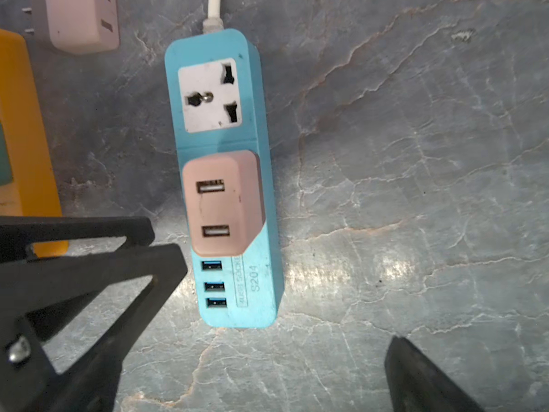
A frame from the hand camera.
Gripper's leading side when heading for the loose pink plug, camera view: left or right?
A) right
B) left
B)
Viewing the camera frame through a mirror by mistake, on which side of the gripper would the loose pink plug seem to be, right or left?
A) left
B) right
B)
If objects in the photo were listed from top to bottom, which of the loose pink plug or the orange strip would come earlier?
A) the loose pink plug
B) the orange strip
A)
With a dark bar growing down from the image's top, would the loose pink plug stay uncovered longer than the orange strip?
A) no
B) yes
A)
